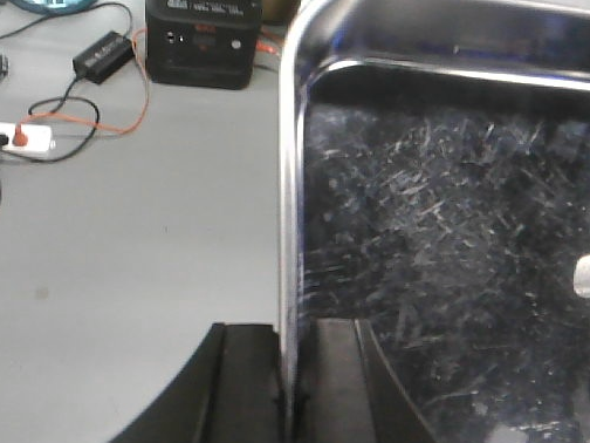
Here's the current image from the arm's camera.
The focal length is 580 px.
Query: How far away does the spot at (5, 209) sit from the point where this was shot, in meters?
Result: roughly 1.309 m
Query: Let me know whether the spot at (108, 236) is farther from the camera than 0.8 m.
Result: yes
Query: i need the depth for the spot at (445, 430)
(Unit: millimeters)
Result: roughly 158 mm
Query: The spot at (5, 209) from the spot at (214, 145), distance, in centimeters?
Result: roughly 52.9 cm
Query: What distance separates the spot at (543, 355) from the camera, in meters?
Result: roughly 0.168 m
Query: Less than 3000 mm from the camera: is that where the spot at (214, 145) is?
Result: yes
